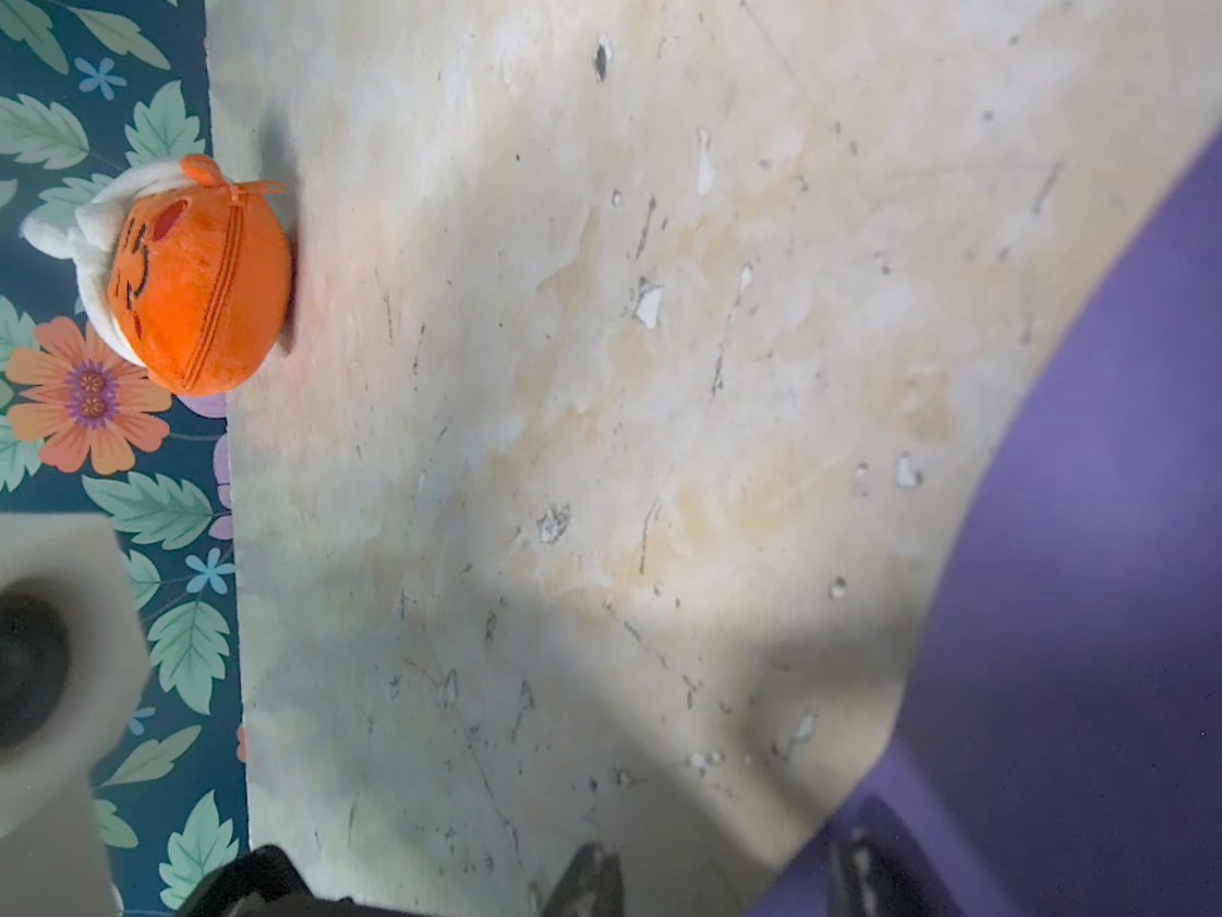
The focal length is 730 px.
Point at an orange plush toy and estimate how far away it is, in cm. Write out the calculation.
Position in the image: (174, 244)
Edges: (125, 175), (263, 360)
Size in pixels = sqrt((263 - 125)^2 + (360 - 175)^2) = 231 px
Physical size ≈ 9.8 cm
Depth = focal length * physical size / size in pixels = 730 * 9.8 / 231 = 31.0 cm
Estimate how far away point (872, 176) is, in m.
0.087
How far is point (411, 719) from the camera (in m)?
0.210
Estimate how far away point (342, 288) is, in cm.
24.2
